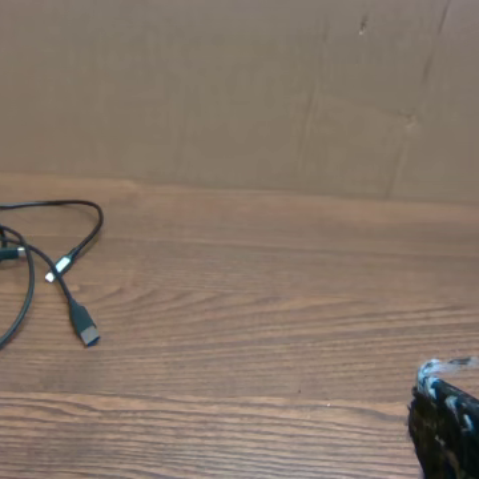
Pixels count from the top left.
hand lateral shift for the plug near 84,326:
9.5 centimeters left.
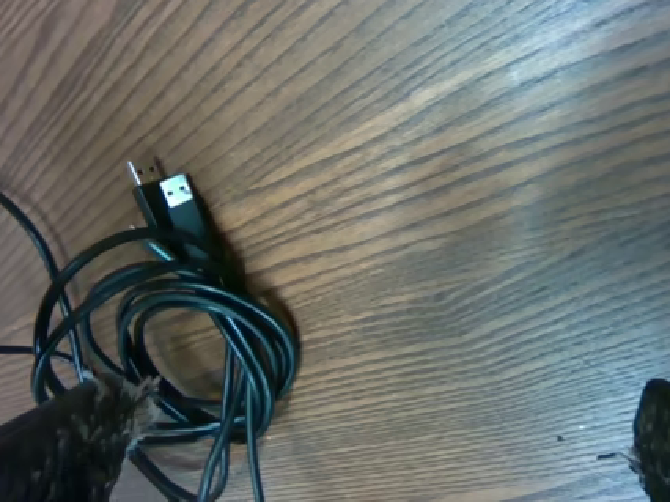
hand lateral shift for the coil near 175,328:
11.5 centimeters left.
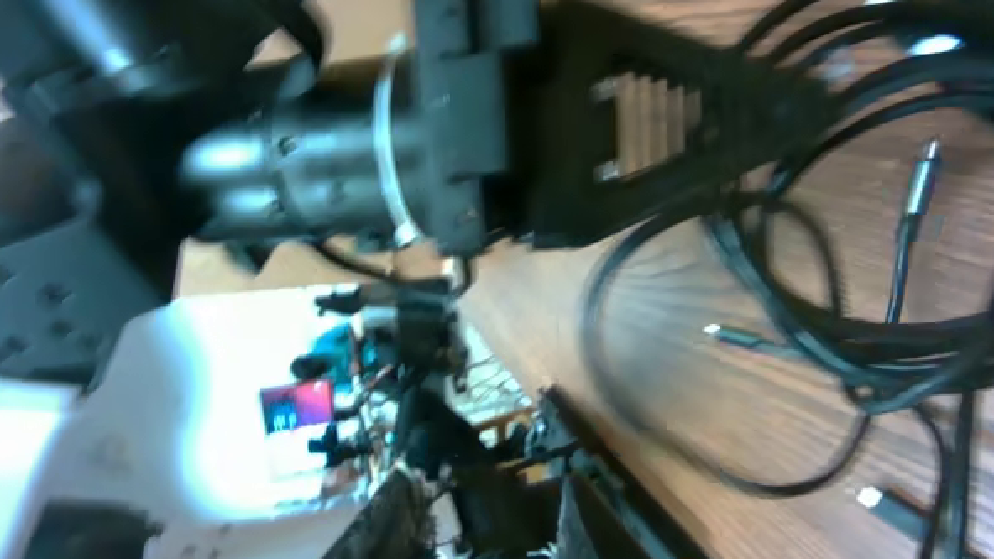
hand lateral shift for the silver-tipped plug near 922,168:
17.6 centimeters right.
